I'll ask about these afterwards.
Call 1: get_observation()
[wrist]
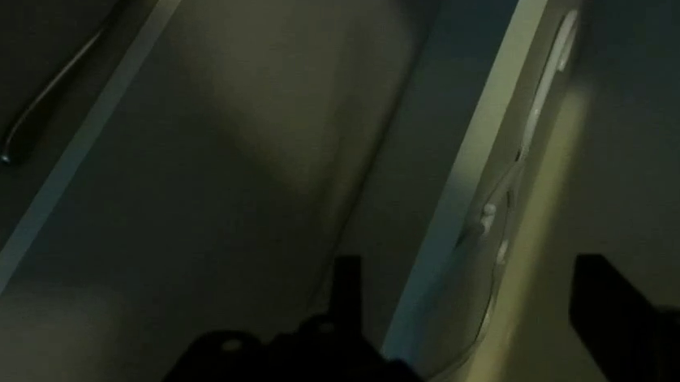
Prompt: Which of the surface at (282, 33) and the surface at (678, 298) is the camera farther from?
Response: The farther one is the surface at (678, 298).

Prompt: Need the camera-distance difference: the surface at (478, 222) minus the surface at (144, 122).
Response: Around -1.8 inches, I think.

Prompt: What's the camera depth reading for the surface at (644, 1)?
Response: 29.9 inches, roughly.

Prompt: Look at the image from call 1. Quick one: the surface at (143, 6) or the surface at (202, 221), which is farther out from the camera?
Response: The surface at (202, 221) is further away.

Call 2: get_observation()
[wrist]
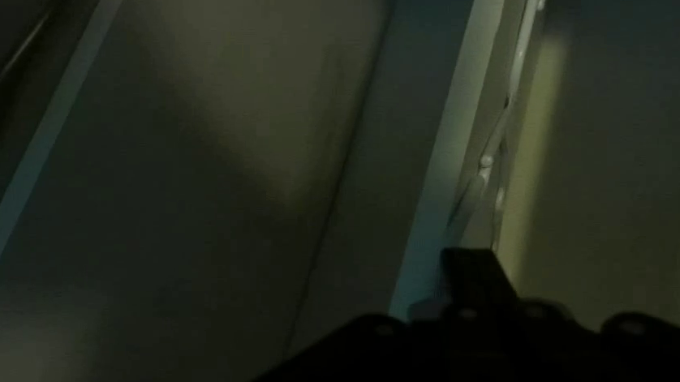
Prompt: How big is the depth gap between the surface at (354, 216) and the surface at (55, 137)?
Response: By about 15.5 inches.

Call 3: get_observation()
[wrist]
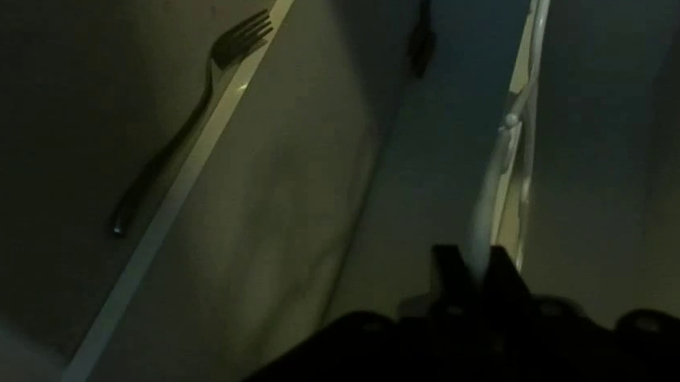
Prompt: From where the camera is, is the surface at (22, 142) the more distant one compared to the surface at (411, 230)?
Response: no

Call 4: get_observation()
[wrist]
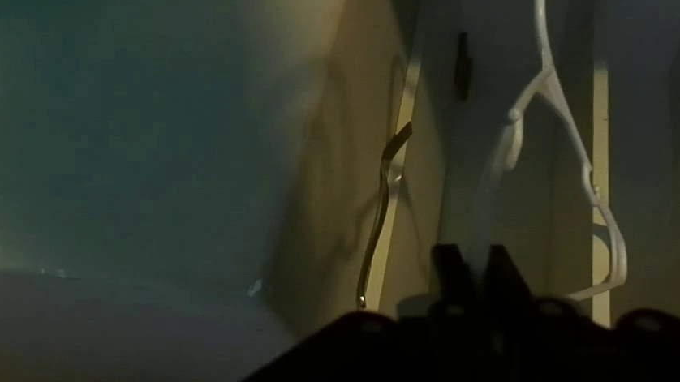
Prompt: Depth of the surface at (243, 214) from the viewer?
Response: Roughly 12.0 inches from the viewpoint.

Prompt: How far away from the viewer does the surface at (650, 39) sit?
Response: Approximately 37.7 inches.

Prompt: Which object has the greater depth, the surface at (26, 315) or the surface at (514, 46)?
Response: The surface at (514, 46) is more distant.

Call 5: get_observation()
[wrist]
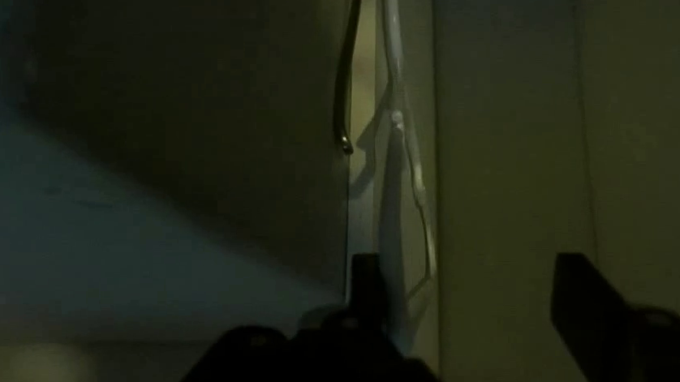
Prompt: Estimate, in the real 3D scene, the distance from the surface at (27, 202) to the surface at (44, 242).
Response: 1.4 inches or so.

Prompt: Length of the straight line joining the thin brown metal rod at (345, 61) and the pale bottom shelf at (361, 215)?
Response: Roughly 3.1 inches.

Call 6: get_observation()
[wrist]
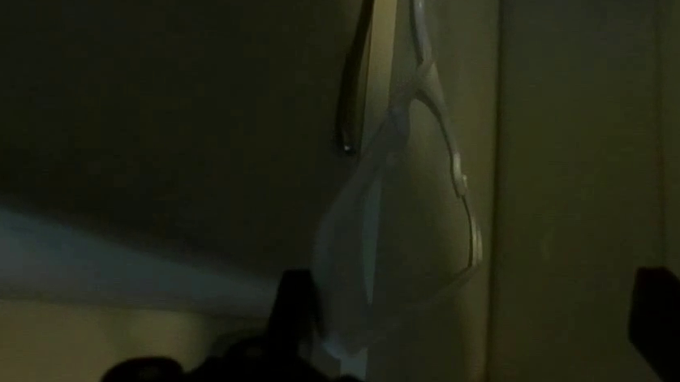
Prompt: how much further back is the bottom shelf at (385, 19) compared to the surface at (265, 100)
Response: It's 4.0 inches farther away.

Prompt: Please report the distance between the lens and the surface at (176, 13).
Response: 6.7 inches from the camera.

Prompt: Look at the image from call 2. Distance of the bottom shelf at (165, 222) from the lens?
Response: Depth: 15.1 inches.

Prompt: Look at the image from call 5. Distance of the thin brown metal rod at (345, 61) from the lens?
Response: It's roughly 11.9 inches from the lens.

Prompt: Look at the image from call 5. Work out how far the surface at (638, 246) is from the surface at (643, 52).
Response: Estimated: 5.9 inches.

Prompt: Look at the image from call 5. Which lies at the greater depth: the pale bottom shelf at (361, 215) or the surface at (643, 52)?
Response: I'd go with the surface at (643, 52).

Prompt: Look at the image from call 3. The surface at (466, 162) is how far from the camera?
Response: Estimated at 33.9 inches.

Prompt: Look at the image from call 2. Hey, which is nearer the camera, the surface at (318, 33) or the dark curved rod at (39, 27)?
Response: Closer: the dark curved rod at (39, 27)

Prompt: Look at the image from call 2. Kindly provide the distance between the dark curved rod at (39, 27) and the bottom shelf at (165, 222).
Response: Somewhere around 5.7 inches.

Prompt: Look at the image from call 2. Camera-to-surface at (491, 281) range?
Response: Close to 5.6 inches.

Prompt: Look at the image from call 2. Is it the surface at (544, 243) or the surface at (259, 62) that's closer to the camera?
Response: Should be the surface at (259, 62).

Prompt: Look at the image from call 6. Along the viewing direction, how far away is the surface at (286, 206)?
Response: 9.1 inches, roughly.

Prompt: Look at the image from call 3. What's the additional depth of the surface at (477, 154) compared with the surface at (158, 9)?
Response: It's 21.4 inches deeper.

